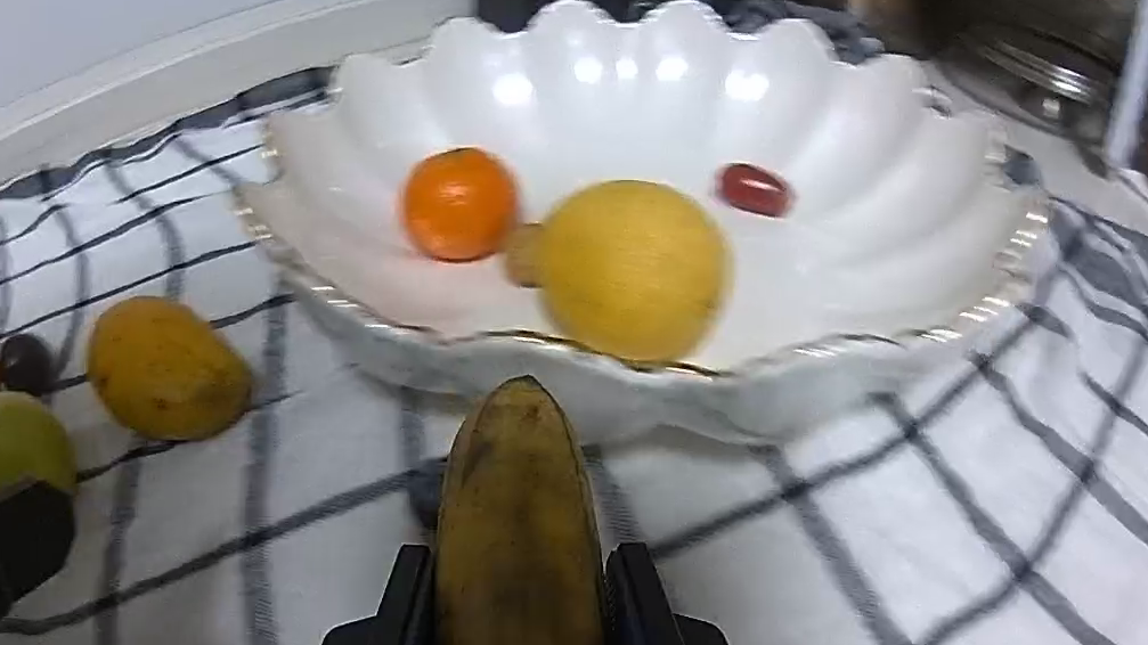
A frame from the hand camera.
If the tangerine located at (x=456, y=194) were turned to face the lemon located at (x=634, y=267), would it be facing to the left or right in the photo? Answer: Right.
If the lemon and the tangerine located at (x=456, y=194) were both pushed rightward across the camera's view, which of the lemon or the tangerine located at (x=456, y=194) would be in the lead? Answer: The lemon.
